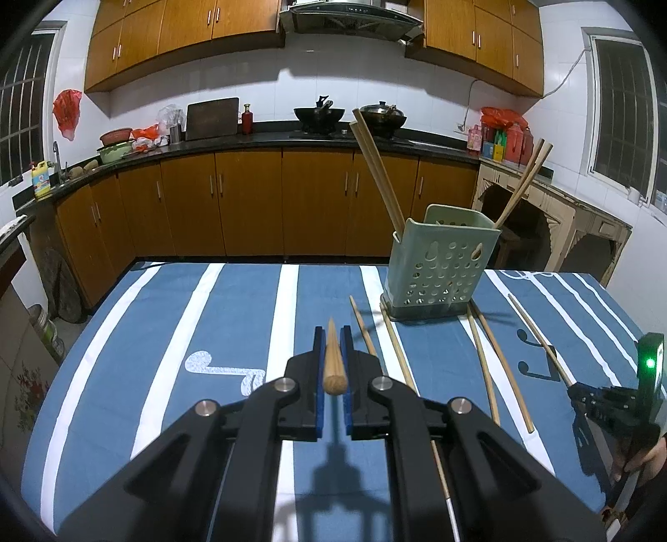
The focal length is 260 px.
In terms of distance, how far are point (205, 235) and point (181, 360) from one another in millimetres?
1409

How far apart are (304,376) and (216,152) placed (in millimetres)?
1459

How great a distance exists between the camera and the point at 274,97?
4.958 ft

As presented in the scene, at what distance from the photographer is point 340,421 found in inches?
8.43

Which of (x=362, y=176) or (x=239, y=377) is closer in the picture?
(x=239, y=377)

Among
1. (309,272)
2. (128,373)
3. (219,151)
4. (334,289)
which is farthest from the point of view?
(219,151)

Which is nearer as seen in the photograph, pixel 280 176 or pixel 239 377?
pixel 239 377

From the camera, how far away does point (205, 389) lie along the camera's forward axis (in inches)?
8.89

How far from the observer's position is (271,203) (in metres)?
1.40

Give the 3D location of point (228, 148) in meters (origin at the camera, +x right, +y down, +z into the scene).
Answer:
(-0.572, -0.673, 1.194)

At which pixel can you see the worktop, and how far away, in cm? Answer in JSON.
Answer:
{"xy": [233, 317], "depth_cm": 32.2}

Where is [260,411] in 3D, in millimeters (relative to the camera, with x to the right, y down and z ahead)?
(-20, 38, 61)

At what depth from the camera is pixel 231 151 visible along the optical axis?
120.7 centimetres

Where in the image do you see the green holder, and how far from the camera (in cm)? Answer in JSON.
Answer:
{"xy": [438, 271], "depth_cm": 29.8}

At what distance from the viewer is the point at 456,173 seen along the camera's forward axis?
4.427 feet

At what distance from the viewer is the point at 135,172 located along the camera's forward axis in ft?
3.82

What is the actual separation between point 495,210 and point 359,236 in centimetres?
96.5

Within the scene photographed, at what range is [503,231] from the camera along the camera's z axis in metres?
1.19

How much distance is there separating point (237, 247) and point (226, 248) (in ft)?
0.24
